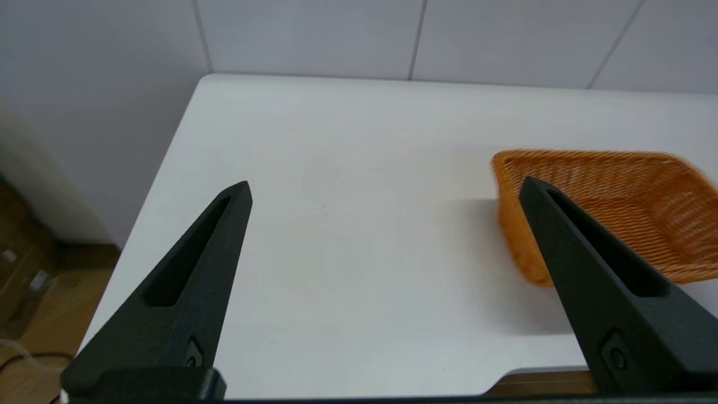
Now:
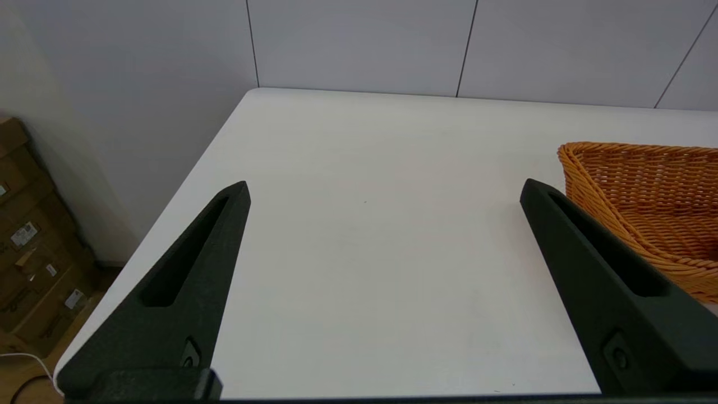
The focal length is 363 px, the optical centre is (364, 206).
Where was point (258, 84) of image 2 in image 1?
[210, 68]
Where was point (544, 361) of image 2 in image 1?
[466, 348]
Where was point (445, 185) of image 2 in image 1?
[394, 185]
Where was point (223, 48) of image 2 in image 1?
[168, 34]
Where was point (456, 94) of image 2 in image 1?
[409, 77]
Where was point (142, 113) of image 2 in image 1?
[87, 98]
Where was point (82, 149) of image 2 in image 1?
[23, 135]
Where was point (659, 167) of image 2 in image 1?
[575, 169]
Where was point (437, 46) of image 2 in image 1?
[389, 32]
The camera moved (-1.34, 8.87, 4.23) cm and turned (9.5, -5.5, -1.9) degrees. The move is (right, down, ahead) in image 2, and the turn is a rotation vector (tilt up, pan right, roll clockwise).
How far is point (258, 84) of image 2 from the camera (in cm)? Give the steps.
Match in image 1: (210, 68)
Lens distortion: small
Without the rotation = (210, 68) rotated by (-9.5, 5.5, 1.9) degrees = (259, 133)
Parallax in y = 133 − 84 = 49 px
Pixels from centre = 133 − 206 = -73 px
Depth = (focal length × move down − pixels from centre × move ahead) / parallax = (363 × 8.87 − (-73) × 4.23) / 49 = (3219.81 − (-308.79)) / 49 = 3528.6 / 49 = 72.0 cm
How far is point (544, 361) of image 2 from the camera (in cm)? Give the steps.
Match in image 1: (466, 348)
Lens distortion: small
Without the rotation = (466, 348) rotated by (-9.5, 5.5, 1.9) degrees = (509, 434)
Parallax in y = 434 − 361 = 73 px
Pixels from centre = 434 − 206 = 228 px
Depth = (focal length × move down − pixels from centre × move ahead) / parallax = (363 × 8.87 − 228 × 4.23) / 73 = (3219.81 − 964.44) / 73 = 2255.37 / 73 = 30.9 cm
